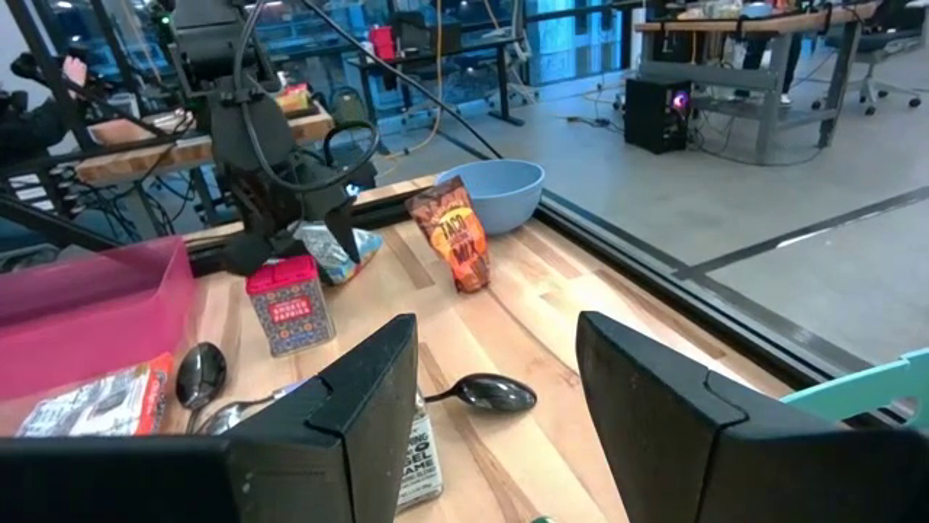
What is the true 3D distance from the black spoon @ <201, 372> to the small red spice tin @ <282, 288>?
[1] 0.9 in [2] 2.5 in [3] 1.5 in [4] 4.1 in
[4]
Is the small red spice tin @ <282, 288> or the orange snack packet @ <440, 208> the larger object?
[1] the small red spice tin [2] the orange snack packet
[2]
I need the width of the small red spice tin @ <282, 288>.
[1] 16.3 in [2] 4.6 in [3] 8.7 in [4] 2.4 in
[4]
